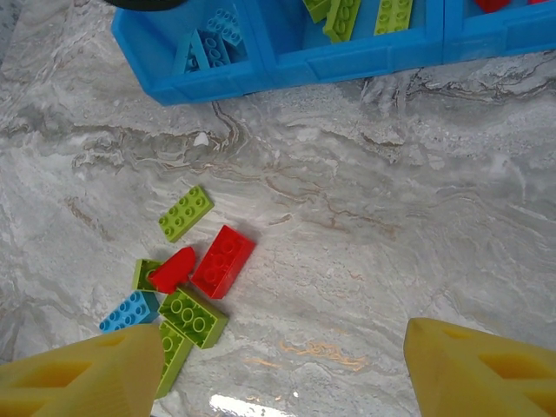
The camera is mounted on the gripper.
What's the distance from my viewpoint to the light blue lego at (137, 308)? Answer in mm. About 344 millimeters.
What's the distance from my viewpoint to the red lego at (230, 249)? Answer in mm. About 325 millimeters.
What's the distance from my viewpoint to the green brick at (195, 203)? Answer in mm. About 362 millimeters.
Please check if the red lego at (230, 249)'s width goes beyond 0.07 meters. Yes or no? No.
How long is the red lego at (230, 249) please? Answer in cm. About 6.4 centimeters.
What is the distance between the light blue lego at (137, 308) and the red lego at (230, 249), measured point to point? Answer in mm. About 118 millimeters.
